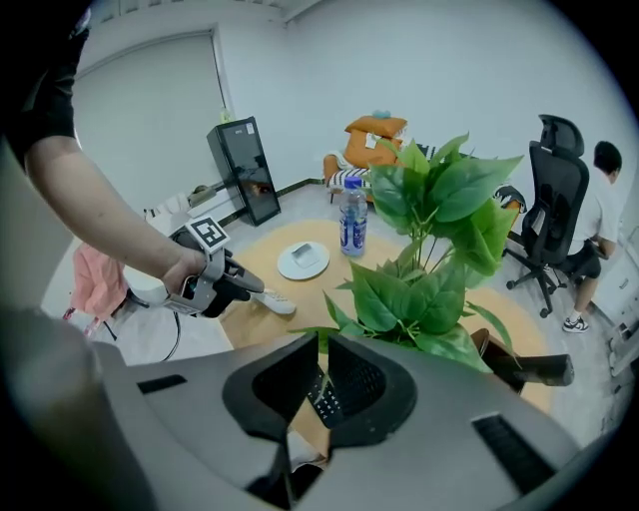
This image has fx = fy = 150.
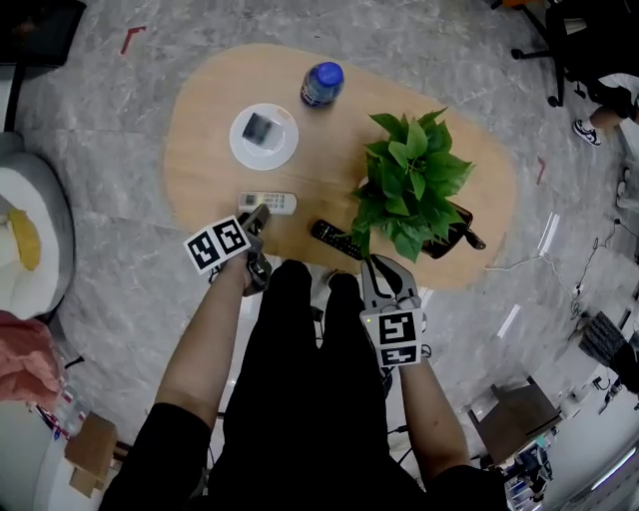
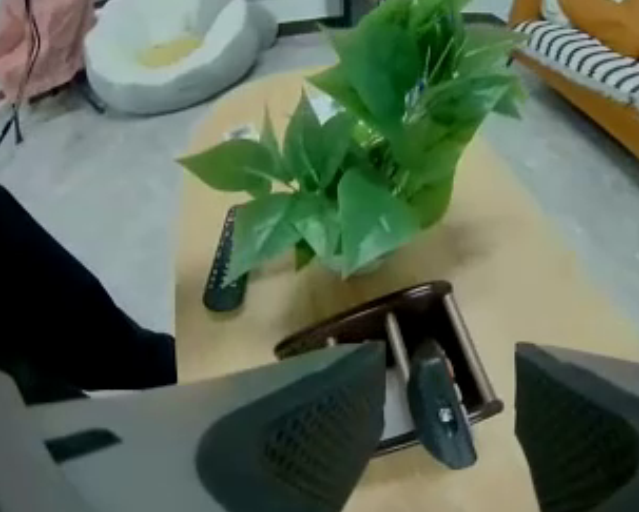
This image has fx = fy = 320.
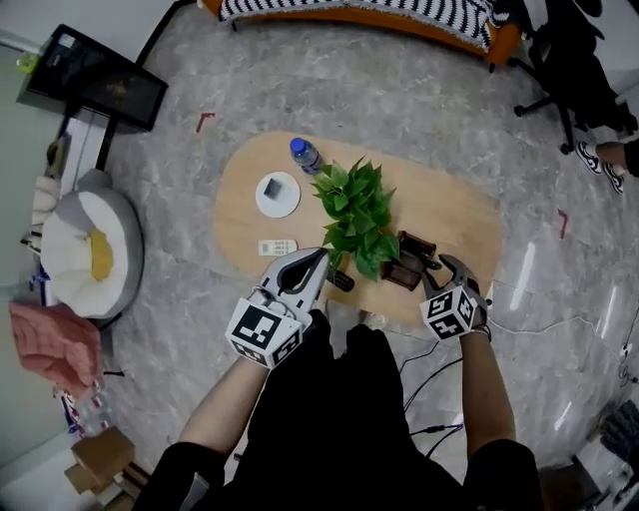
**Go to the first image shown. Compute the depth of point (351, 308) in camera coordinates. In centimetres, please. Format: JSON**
{"value_cm": 31.6}

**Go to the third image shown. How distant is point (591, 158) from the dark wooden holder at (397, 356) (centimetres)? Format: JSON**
{"value_cm": 136.7}

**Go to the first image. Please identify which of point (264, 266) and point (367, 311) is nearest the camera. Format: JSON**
{"value": "point (367, 311)"}

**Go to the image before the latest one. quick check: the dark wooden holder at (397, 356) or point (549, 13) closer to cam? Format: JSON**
{"value": "dark wooden holder at (397, 356)"}

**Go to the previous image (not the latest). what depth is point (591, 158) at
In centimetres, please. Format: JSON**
{"value_cm": 95.7}

